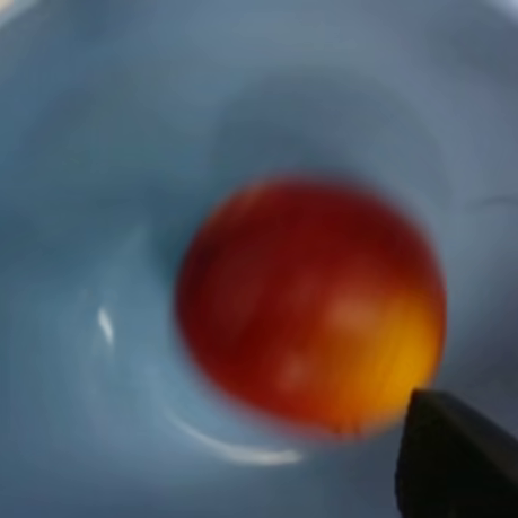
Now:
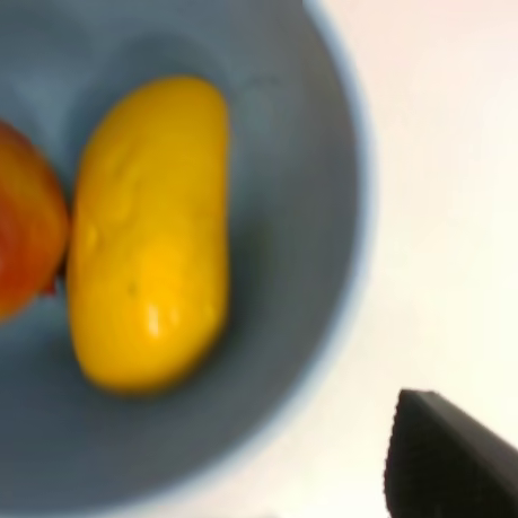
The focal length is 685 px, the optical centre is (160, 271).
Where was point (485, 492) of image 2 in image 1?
on the gripper
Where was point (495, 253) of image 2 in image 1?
out of view
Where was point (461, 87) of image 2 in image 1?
out of view
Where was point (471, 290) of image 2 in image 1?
out of view
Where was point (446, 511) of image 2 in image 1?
on the gripper
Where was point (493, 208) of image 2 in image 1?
out of view
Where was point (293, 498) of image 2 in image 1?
out of view
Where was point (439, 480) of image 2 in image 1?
on the gripper
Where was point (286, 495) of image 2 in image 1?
out of view
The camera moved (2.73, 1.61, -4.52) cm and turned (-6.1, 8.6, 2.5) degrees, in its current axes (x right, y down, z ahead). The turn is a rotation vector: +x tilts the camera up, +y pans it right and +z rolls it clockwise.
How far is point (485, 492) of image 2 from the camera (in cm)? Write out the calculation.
Same point in image 1: it moves with the camera, so can't triangulate
Estimated depth ≈ 9.0 cm
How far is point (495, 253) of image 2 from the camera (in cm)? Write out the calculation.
Same point in image 1: out of view, so can't triangulate
Estimated depth ≈ 29.7 cm
